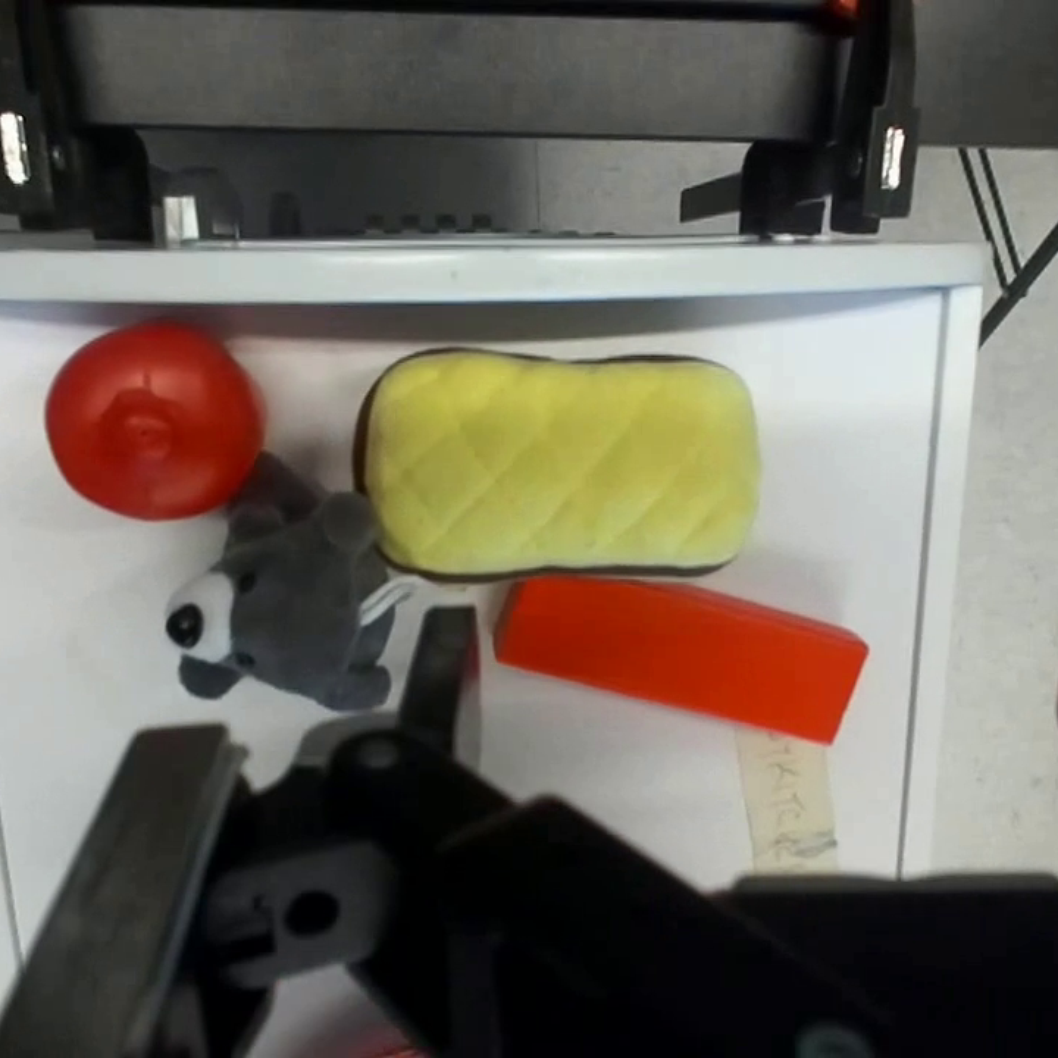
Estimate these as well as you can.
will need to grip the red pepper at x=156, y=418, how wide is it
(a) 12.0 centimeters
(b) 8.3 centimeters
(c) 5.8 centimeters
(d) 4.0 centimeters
(d) 4.0 centimeters
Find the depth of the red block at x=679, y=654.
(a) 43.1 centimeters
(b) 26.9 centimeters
(b) 26.9 centimeters
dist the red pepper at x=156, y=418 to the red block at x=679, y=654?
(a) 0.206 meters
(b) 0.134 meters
(b) 0.134 meters
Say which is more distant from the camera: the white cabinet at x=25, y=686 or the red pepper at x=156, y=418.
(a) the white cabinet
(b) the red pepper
(a) the white cabinet
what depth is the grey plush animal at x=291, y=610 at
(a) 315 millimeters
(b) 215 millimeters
(b) 215 millimeters
